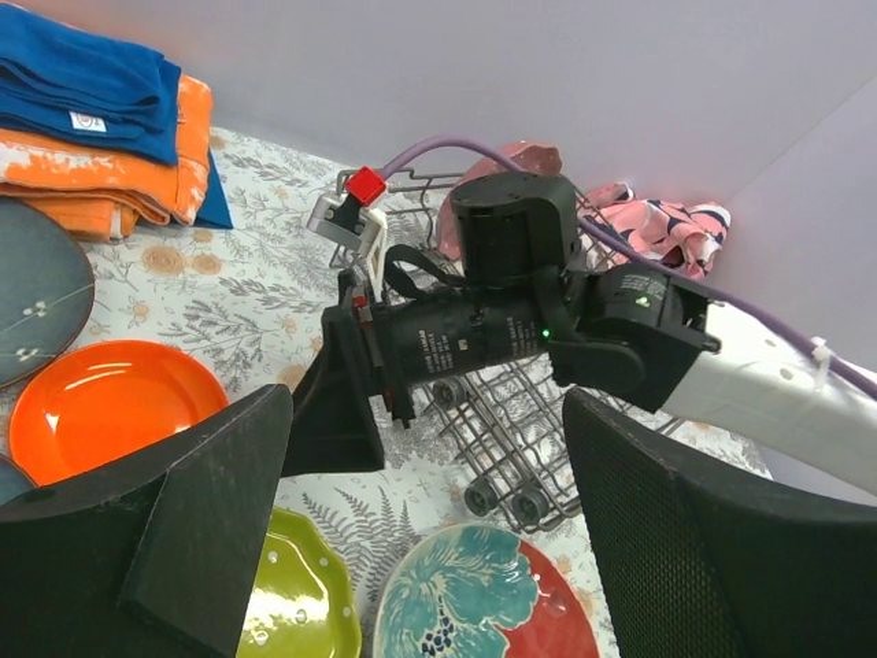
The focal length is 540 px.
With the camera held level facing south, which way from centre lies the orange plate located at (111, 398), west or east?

east

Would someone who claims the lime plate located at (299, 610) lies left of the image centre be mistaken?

no

